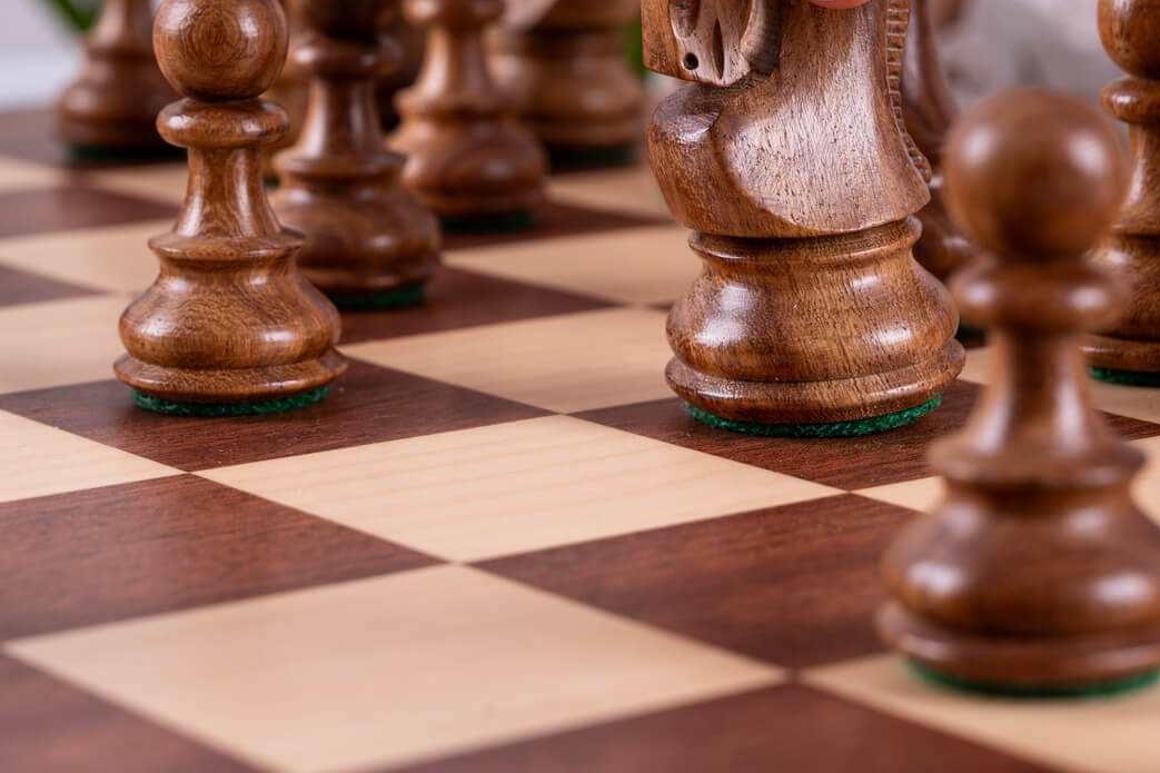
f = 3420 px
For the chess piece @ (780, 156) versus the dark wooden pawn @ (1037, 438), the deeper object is the chess piece.
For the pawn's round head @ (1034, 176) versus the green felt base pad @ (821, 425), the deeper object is the green felt base pad.
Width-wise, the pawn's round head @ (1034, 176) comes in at 15 mm.
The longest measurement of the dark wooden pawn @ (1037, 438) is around 51 mm.
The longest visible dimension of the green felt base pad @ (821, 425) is 27 mm.
